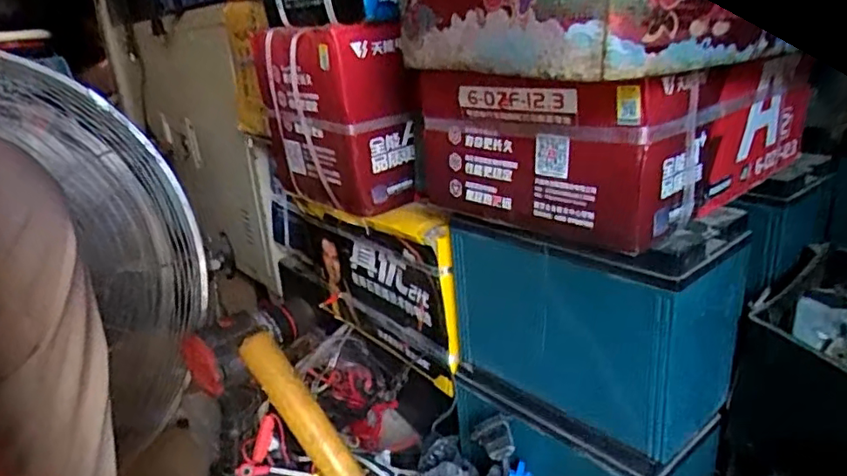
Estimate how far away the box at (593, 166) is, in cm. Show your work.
Edges: (422, 163), (799, 143)
True size: about 33.0 cm
Size in pixels = sqrt((799 - 422)^2 + (163 - 143)^2) = 378 px
Focal length: about 580 px
Distance = focal length * true size / size in pixels = 580 * 33.0 / 378 = 50.6 cm
